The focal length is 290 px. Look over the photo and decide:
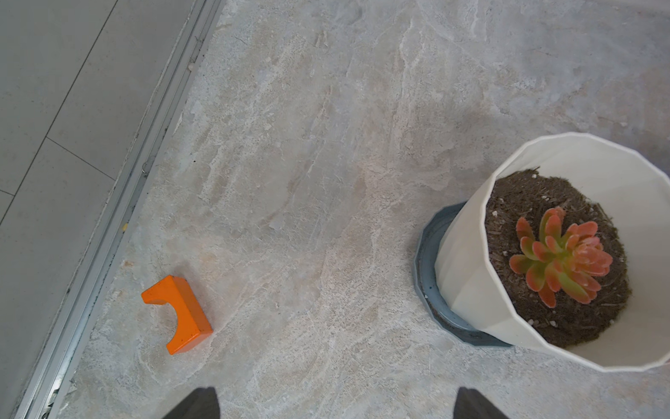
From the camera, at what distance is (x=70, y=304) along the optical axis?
0.30 meters

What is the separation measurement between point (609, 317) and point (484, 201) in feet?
0.42

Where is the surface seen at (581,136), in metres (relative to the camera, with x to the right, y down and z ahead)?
(0.165, -0.045, 0.195)

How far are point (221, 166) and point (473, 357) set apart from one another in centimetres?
32.1

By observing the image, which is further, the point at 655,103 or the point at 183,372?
the point at 655,103

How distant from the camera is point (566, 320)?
0.20m

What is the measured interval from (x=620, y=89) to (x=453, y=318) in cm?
34.9

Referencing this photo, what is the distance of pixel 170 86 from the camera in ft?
1.22

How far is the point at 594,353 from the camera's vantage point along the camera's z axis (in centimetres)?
17.4

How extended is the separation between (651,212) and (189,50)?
1.588 feet

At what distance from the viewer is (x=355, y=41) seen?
382 mm

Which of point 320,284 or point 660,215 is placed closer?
point 660,215

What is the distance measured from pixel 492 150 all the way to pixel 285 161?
239 mm

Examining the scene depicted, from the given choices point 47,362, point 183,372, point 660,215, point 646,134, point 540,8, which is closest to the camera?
point 660,215

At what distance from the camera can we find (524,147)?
0.19 metres

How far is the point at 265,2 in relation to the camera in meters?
0.40

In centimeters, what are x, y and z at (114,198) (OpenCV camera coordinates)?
(-25.7, -1.1, 33.7)

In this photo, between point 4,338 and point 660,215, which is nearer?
point 660,215

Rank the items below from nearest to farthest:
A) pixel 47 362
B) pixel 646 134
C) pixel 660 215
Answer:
pixel 660 215
pixel 47 362
pixel 646 134

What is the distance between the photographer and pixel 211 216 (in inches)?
12.04

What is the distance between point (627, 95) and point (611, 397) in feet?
1.08

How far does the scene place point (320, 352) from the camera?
0.26 m

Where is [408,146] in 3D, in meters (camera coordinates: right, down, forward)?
(0.085, -0.066, 0.335)
